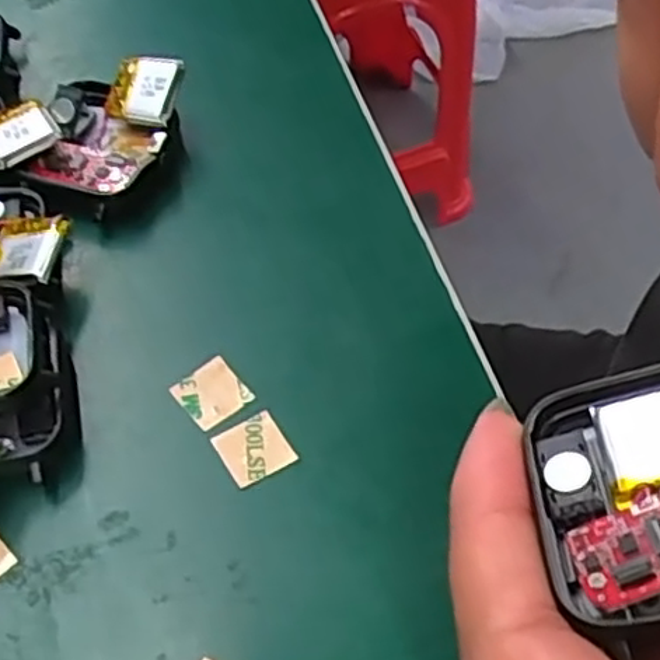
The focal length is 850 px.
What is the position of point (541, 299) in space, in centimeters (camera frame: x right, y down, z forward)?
(30.2, -4.4, 123.4)

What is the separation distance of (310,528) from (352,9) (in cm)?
85.9

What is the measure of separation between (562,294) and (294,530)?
1.110m

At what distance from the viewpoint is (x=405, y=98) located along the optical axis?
136.0 cm

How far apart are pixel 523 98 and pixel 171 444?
1310 millimetres

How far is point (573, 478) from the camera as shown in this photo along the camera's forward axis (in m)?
0.136

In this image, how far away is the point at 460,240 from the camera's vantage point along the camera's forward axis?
1.205 metres

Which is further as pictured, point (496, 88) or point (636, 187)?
point (496, 88)

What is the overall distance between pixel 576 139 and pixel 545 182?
10.4 cm

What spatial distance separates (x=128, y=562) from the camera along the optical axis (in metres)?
0.183

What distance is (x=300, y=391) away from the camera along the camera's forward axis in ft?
0.690

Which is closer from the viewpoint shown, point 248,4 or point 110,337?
point 110,337

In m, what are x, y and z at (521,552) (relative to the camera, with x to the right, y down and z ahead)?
(0.028, 0.033, 0.125)

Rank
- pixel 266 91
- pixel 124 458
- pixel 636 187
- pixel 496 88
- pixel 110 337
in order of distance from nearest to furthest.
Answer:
pixel 124 458 → pixel 110 337 → pixel 266 91 → pixel 636 187 → pixel 496 88

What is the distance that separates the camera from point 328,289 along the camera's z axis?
23.1cm

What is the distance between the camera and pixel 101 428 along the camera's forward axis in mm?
200

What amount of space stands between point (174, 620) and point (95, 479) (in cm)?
3.8

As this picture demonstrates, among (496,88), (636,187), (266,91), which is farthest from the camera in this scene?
(496,88)

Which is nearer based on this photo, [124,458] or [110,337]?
[124,458]

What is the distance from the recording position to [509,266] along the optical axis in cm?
121.9

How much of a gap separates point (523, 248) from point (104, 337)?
1063mm

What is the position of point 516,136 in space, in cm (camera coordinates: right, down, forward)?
(28.7, -29.8, 133.7)

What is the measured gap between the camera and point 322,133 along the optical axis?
0.874ft
